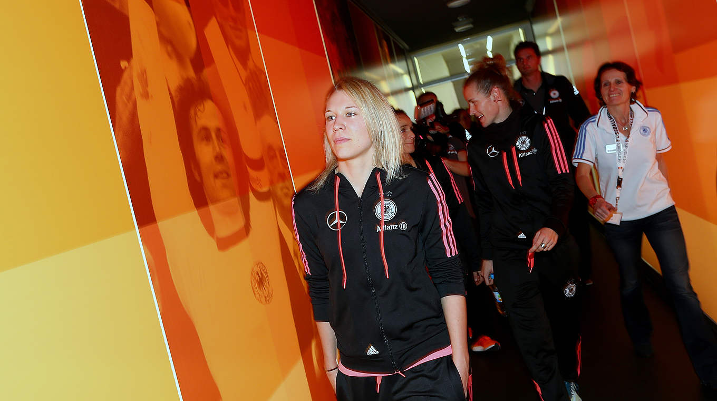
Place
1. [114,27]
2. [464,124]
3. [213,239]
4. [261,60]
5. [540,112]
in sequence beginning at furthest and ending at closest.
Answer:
1. [464,124]
2. [540,112]
3. [261,60]
4. [213,239]
5. [114,27]

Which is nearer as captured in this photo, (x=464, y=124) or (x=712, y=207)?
(x=712, y=207)

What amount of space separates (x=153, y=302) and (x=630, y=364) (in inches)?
117

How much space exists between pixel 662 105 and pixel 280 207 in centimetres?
289

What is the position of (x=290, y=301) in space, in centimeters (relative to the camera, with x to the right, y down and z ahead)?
(-32, 48, 260)

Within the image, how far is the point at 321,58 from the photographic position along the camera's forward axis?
4195mm

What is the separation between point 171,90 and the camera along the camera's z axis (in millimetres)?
1871

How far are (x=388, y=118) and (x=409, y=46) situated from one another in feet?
36.9

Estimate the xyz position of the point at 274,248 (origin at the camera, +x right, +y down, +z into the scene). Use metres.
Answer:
(-0.38, 0.22, 2.52)

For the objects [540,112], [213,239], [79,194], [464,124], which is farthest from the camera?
[464,124]

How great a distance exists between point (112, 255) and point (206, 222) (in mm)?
562

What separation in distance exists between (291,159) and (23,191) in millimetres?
1898

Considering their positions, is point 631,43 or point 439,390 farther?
point 631,43

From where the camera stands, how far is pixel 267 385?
216 centimetres

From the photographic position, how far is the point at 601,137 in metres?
3.26

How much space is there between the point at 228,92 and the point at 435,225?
3.59 feet

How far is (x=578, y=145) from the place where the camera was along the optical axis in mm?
3369

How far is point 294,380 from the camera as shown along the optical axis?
2480mm

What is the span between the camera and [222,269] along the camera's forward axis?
6.51 ft

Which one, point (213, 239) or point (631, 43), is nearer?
point (213, 239)

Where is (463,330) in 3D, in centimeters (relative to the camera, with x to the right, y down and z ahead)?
(34, 42, 178)

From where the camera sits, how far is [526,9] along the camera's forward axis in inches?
472

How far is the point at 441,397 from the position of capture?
1699mm
